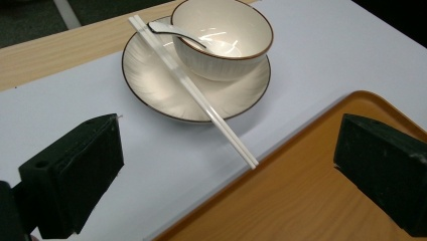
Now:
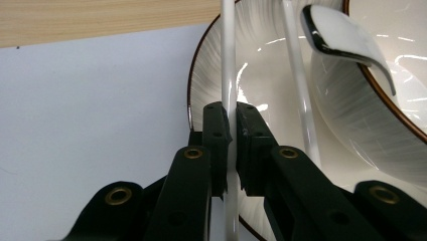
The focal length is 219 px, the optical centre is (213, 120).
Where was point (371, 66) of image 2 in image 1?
[183, 37]
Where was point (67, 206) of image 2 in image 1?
hidden
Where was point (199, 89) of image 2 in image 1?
[129, 74]
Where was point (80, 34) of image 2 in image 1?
[48, 75]
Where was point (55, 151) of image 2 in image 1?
[60, 127]
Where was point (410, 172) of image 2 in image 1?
[216, 70]
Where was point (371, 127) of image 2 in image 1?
[194, 58]
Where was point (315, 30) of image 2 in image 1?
[152, 28]
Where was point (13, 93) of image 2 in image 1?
[23, 109]
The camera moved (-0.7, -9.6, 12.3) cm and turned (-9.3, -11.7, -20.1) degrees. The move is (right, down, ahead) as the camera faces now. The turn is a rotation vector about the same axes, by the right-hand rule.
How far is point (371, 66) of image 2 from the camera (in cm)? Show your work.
In image 1: (183, 37)
Lens distortion: small
Without the rotation = (183, 37) rotated by (9.3, 11.7, 20.1) degrees = (266, -5)
Shift in x = 266 - 371 = -105 px
Pixels from centre = 266 - 213 = 53 px
Depth = (focal length * move right - pixels from centre * move ahead) / shift = (219 * (-0.7) - 53 * 12.3) / (-105) = (-153.3 - 651.9) / (-105) = -805.2 / (-105) = 7.7 cm
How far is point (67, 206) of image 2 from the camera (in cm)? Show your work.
In image 1: hidden, so can't triangulate
Depth by eye ≈ 11.7 cm
